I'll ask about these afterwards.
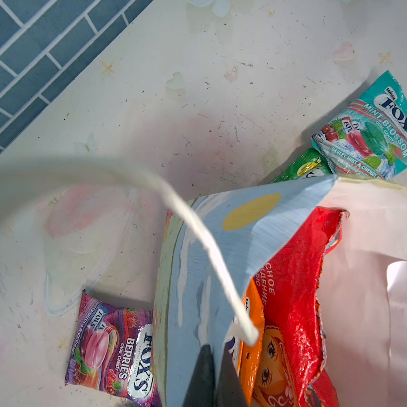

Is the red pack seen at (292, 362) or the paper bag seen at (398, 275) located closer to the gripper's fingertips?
The red pack.
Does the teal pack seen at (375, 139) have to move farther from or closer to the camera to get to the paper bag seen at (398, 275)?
Closer.
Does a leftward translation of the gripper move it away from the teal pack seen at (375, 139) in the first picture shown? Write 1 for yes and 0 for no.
1
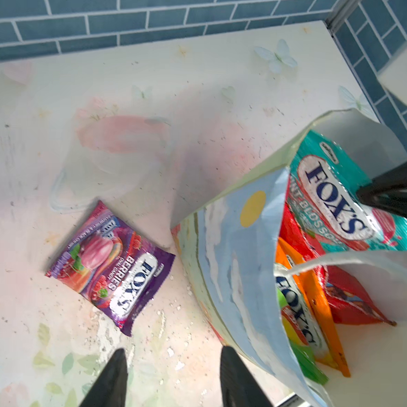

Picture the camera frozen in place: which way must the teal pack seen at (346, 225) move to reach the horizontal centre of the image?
Left.
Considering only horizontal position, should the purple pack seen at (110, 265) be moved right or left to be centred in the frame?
Right.
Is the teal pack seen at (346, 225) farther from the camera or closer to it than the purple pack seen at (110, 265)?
Closer.
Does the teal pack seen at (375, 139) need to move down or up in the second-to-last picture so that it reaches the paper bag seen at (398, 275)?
Down.
